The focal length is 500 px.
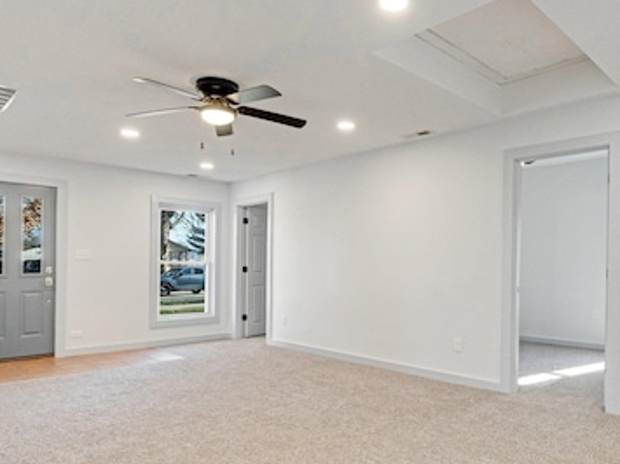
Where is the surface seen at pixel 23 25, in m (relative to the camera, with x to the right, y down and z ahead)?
(-1.55, -1.13, 3.16)

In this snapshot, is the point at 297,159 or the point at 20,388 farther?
the point at 297,159

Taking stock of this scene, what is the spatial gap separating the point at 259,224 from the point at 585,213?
504 cm

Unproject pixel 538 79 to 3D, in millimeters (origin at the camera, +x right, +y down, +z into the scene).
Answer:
(1930, -1278, 4099)

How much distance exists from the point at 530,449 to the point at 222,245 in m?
6.06

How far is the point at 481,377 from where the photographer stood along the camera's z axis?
448 centimetres

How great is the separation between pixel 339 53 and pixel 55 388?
3929 mm

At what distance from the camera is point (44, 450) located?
10.6 ft

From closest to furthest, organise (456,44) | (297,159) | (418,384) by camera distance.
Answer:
1. (456,44)
2. (418,384)
3. (297,159)

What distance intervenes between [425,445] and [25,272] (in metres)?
5.47

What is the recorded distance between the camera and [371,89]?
3.90 meters

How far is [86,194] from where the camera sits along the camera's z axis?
6949 millimetres

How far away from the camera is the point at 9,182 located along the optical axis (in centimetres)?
652

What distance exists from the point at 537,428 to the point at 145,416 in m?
2.88

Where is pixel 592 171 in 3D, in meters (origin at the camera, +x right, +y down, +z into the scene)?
(4.11, -0.88, 6.87)

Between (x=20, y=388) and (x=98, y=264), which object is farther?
(x=98, y=264)

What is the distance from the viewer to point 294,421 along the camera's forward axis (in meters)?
3.65

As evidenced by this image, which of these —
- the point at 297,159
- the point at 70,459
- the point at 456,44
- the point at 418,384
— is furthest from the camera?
the point at 297,159

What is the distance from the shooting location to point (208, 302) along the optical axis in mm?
8163

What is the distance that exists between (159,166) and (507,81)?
4.63m

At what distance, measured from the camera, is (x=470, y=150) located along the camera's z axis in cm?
482

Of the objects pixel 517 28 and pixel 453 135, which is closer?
pixel 517 28

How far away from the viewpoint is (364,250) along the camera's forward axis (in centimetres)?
594
